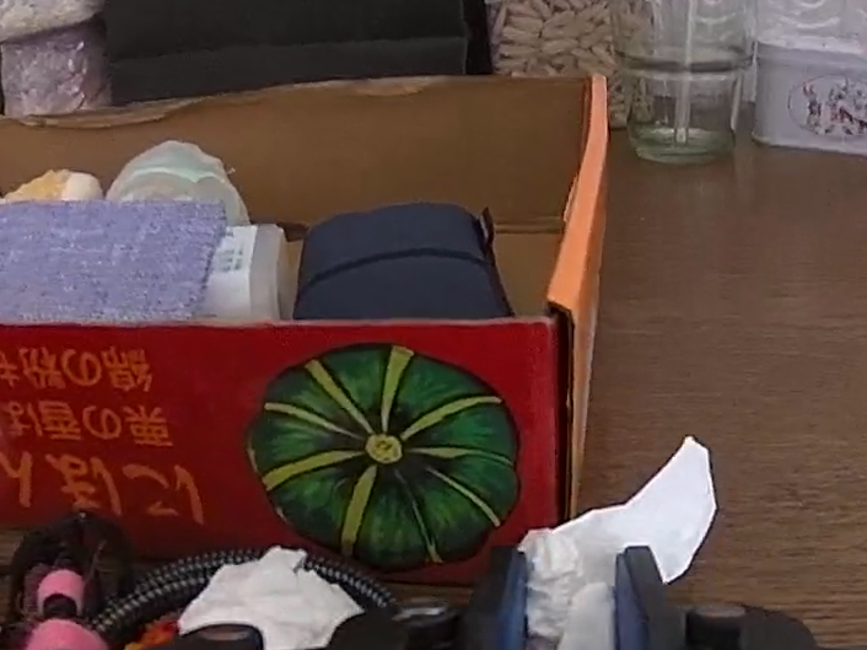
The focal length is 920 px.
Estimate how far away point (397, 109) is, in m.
0.382
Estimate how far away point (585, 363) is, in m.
0.219
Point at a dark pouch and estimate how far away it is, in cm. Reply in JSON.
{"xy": [399, 264], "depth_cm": 29.5}
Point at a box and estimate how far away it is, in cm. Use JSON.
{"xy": [102, 436], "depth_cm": 19.3}
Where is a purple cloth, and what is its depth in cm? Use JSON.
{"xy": [59, 264], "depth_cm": 24.5}
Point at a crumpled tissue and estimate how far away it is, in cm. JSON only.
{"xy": [580, 576], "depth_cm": 13.2}
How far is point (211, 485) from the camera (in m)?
0.198
